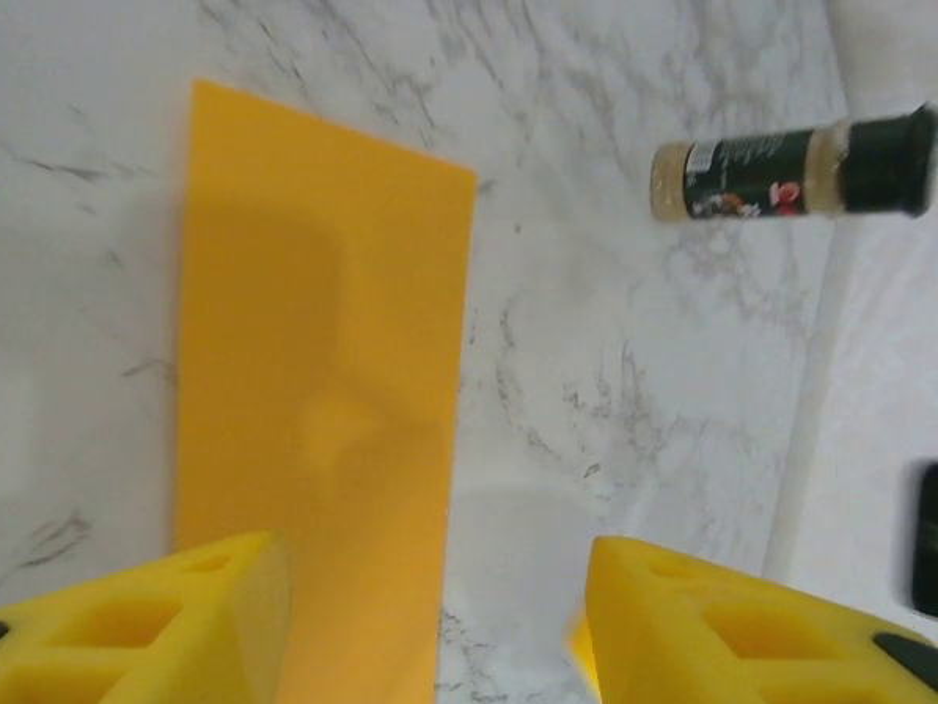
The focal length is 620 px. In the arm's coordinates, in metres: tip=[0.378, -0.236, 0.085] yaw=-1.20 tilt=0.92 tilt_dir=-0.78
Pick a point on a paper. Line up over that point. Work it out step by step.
Paper: pixel (329, 234)
Where the gripper would land: (202, 466)
Error right in the image ≈ 0.038 m
Error up in the image ≈ 0.053 m
Image right, in the arm's axes = (cos(yaw), sin(yaw)) = (cos(-1.20), sin(-1.20)) = (0.362, -0.932)
Image up, in the arm's axes = (-sin(yaw), cos(yaw)) = (0.932, 0.362)
Move = error right * image right + error up * image up = 0.038 * (0.362, -0.932) + 0.053 * (0.932, 0.362) = (0.063, -0.016) m
New position = tip + move = (0.378, -0.236) + (0.063, -0.016) = (0.441, -0.252) m
Length of the move = sqrt(0.063^2 + (-0.016)^2) = 0.065 m
Lined up before the move (within 0.02 m)? 0.065 >= 0.02, so no
